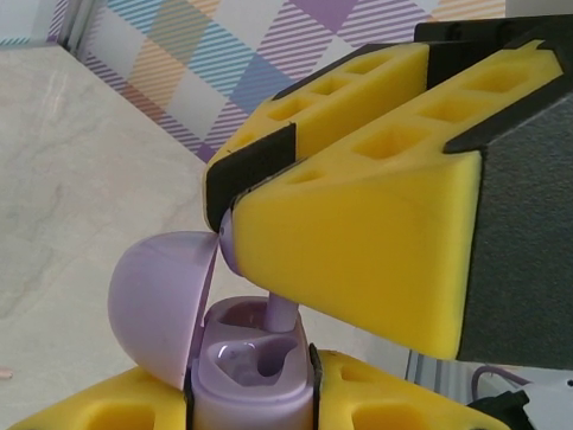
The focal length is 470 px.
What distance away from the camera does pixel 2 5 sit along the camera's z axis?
622 millimetres

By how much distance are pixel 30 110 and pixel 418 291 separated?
61.9cm

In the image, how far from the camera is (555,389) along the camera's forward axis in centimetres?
39.7

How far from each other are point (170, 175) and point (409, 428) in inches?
23.70

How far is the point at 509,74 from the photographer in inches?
3.25

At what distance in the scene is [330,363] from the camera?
81mm

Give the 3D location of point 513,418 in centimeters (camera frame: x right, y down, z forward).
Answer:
(18.6, 16.8, 40.0)

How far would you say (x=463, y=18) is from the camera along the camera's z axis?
2.001 ft

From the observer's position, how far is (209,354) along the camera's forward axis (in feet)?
0.248

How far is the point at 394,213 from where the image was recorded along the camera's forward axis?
6.9cm

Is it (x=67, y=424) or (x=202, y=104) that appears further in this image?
(x=202, y=104)

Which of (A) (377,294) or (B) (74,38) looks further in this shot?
(B) (74,38)

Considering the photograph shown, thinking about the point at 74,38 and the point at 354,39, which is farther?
the point at 74,38

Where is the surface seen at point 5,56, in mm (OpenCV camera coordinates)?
(-397, -225, 620)

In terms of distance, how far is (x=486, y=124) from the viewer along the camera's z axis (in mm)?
69

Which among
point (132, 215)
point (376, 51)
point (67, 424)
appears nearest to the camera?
point (67, 424)

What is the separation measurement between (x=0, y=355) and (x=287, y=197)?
0.362 meters

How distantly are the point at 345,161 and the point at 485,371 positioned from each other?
67.8cm

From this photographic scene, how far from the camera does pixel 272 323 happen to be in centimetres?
8.8

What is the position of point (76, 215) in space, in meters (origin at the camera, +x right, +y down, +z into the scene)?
(-0.227, 0.000, 0.486)

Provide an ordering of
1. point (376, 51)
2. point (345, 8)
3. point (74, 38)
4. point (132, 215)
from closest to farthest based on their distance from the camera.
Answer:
point (376, 51), point (132, 215), point (345, 8), point (74, 38)

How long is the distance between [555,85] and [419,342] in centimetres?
4.4

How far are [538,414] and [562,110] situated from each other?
405 millimetres
